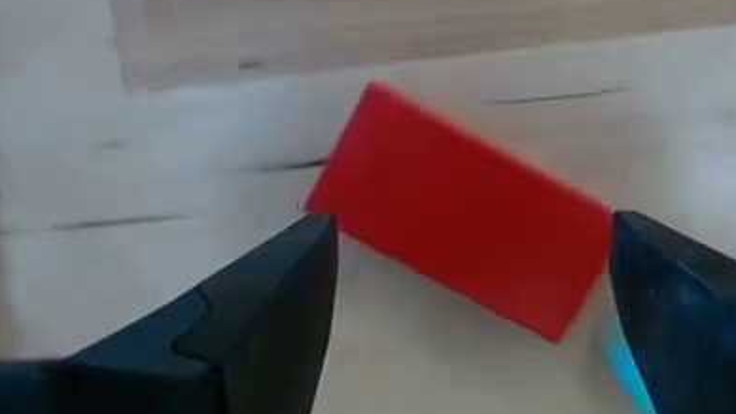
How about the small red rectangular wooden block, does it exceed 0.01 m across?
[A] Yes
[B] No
A
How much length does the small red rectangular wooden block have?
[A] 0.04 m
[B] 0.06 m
B
